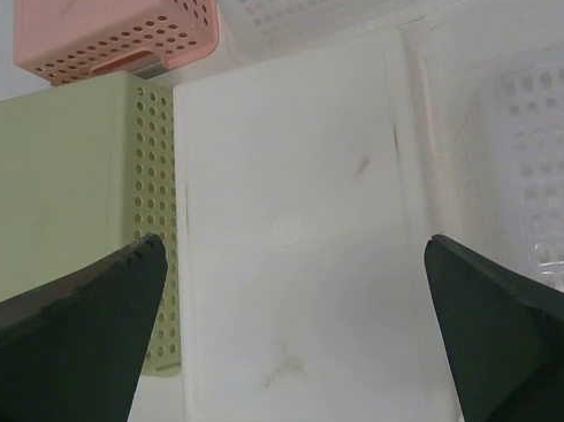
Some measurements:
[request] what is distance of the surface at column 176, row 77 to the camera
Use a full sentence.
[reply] The camera is separated from the surface at column 176, row 77 by 47.9 cm.
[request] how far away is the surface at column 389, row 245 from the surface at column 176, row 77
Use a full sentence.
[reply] The distance separating the surface at column 176, row 77 and the surface at column 389, row 245 is roughly 31.1 cm.
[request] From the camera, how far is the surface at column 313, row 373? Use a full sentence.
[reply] Measured from the camera, the surface at column 313, row 373 is 30.1 cm away.
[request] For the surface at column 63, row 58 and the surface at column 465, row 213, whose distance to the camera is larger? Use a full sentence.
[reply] Of the pair the surface at column 63, row 58 and the surface at column 465, row 213, the one farther out is the surface at column 63, row 58.
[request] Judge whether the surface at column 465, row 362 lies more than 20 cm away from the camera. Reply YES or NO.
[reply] NO.
